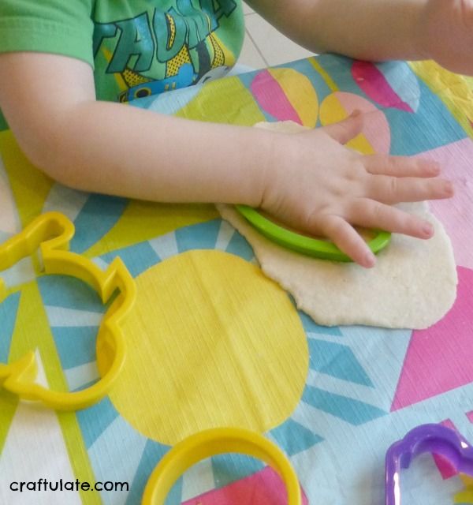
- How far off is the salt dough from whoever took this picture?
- Approx. 0.566 metres.
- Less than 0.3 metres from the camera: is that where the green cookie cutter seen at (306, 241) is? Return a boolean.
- False
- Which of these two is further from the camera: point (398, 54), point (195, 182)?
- Point (398, 54).
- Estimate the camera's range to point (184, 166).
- Approx. 0.580 metres.
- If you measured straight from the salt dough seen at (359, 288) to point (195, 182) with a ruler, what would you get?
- Approx. 0.114 metres.
